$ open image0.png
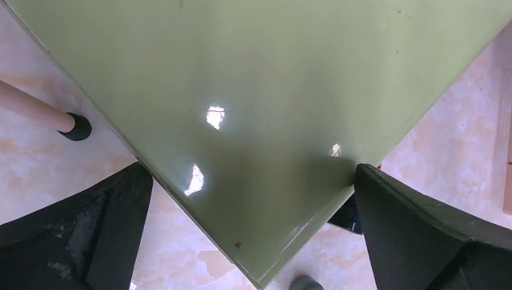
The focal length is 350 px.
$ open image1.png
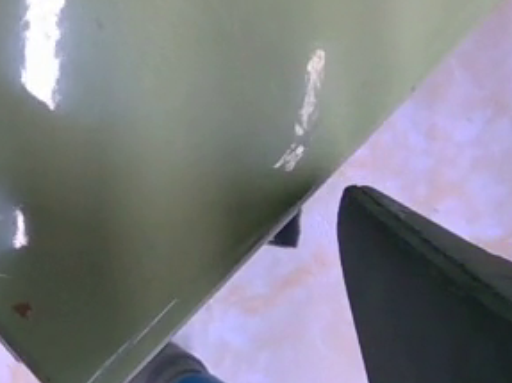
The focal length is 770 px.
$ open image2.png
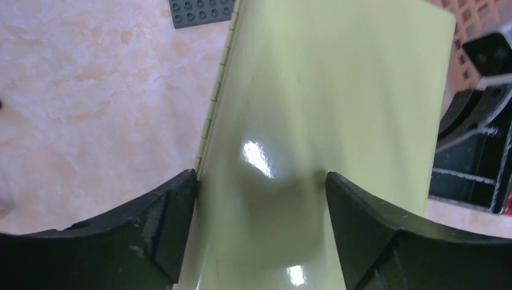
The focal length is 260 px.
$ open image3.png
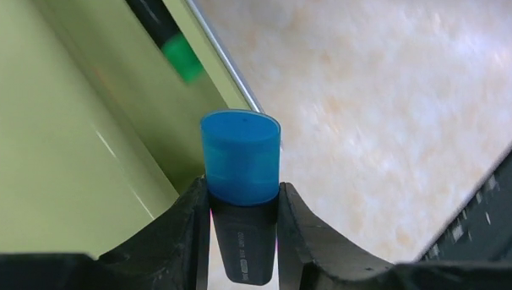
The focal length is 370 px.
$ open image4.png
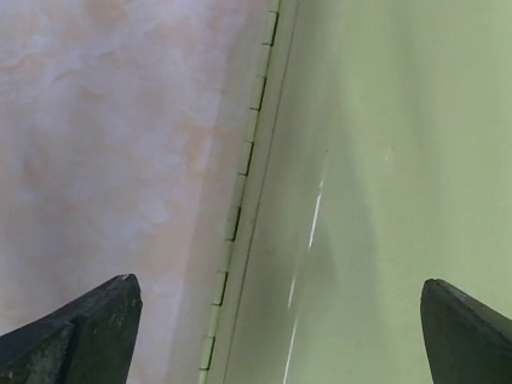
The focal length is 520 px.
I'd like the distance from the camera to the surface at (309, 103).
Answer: ~7.3 inches
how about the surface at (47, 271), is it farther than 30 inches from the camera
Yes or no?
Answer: no
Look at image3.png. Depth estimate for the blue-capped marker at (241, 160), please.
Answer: ~4.5 inches
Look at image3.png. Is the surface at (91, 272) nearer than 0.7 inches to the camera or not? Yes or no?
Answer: no
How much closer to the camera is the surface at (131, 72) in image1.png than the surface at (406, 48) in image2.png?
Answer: 1.7 inches
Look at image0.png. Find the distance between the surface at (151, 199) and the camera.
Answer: ~11.7 inches
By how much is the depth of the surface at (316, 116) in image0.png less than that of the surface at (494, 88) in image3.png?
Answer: 9.0 inches
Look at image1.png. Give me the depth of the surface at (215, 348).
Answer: ~13.7 inches
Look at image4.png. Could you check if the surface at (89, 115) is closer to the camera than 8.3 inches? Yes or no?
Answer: no
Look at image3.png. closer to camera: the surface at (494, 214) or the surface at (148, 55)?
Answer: the surface at (148, 55)
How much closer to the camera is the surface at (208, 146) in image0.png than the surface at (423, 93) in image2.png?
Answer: 1.5 inches
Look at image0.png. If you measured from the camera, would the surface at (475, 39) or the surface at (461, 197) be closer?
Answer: the surface at (475, 39)
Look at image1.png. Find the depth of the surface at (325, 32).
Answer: ~5.6 inches
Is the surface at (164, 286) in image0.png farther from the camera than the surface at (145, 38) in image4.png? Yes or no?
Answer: no
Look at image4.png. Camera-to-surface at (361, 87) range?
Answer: ~7.5 inches
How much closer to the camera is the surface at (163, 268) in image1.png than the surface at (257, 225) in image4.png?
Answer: 2.0 inches
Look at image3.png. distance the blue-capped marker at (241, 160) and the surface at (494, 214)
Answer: ~15.2 inches
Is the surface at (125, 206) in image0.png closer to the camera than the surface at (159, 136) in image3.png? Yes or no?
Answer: yes
